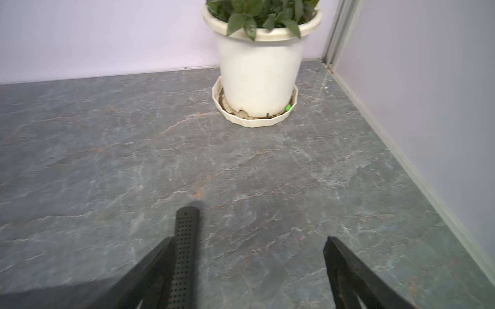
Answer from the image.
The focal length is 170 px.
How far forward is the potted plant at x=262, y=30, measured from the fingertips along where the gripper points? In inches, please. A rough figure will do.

7in

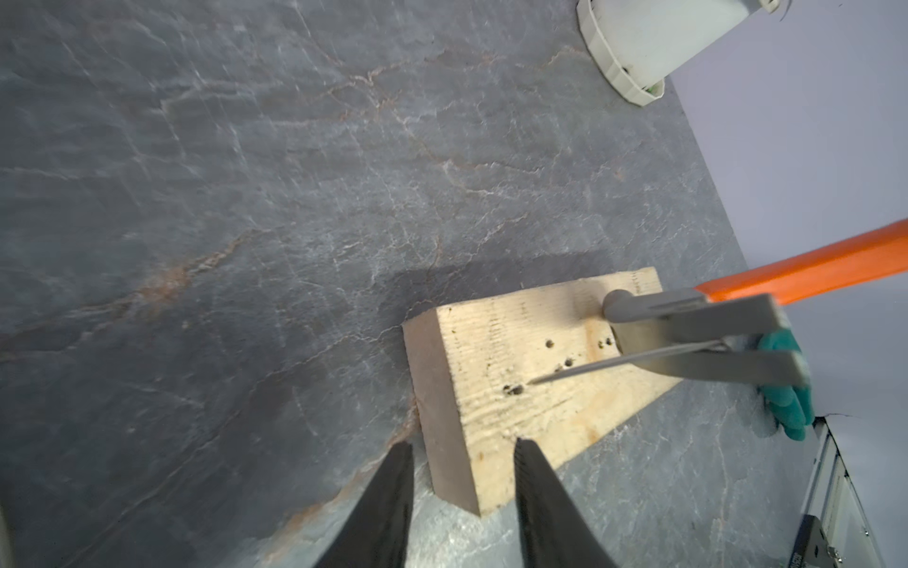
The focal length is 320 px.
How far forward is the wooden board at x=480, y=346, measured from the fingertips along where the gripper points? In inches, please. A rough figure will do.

2in

